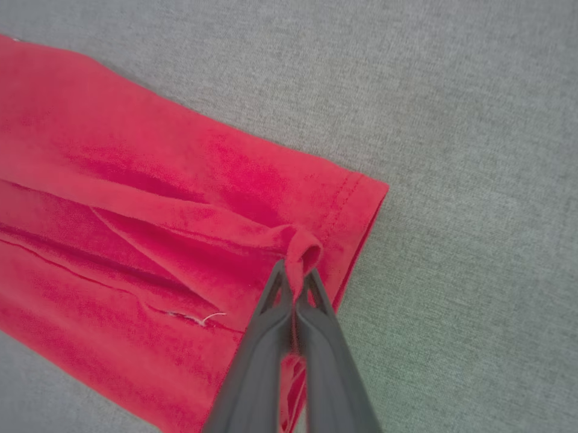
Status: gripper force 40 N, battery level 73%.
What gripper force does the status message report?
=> 40 N
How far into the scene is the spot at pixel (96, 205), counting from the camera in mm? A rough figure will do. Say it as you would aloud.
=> One hundred forty-six millimetres.
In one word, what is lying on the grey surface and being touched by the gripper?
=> Cloth
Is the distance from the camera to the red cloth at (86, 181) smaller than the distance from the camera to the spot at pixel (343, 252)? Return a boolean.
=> False
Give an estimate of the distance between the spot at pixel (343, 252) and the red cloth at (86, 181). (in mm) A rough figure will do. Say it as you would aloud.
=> One hundred thirty-two millimetres.
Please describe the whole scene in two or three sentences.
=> A folded piece of red fabric extends across the left side of a plain grey textured surface. Dark gripper fingers reach in from the bottom of the view and meet a raised fold of the fabric. The right side of the surface is empty.
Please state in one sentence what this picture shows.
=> A gripper is positioned at a piece of red fabric that lies on a grey surface.
